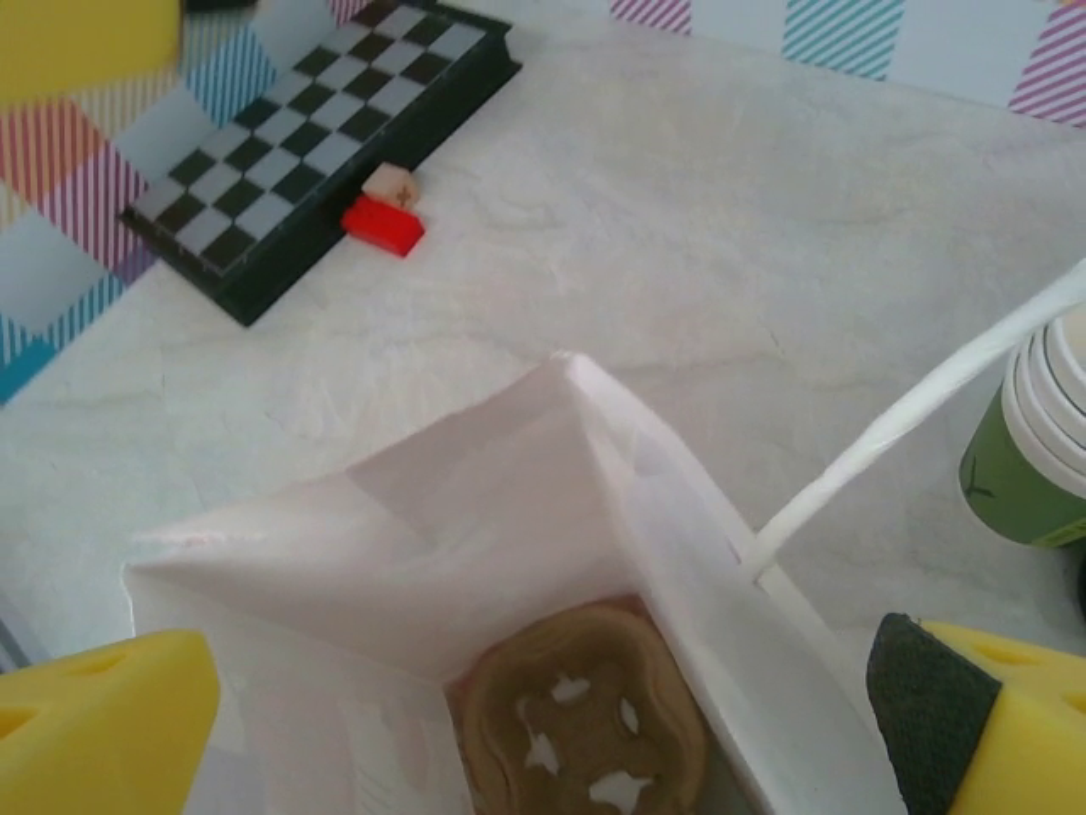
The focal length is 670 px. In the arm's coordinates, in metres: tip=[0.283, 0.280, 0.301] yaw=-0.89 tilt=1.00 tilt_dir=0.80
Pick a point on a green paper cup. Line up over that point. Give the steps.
Green paper cup: pixel (1027, 493)
Going straight down, the gripper lands at: (651, 760)
Offset right in the image ≈ 0.178 m
Offset up in the image ≈ 0.099 m
Image right, in the arm's axes = (cos(yaw), sin(yaw)) = (cos(-0.89), sin(-0.89)) = (0.629, -0.777)
Image up, in the arm's axes = (-sin(yaw), cos(yaw)) = (0.777, 0.629)
Move = offset right * image right + offset up * image up = 0.178 * (0.629, -0.777) + 0.099 * (0.777, 0.629) = (0.189, -0.076) m
Goal = tip + move = (0.283, 0.280) + (0.189, -0.076) = (0.472, 0.204) m
Distance to move = sqrt(0.189^2 + (-0.076)^2) = 0.204 m
Lined up to begin with (within 0.02 m)? 0.204 >= 0.02, so no
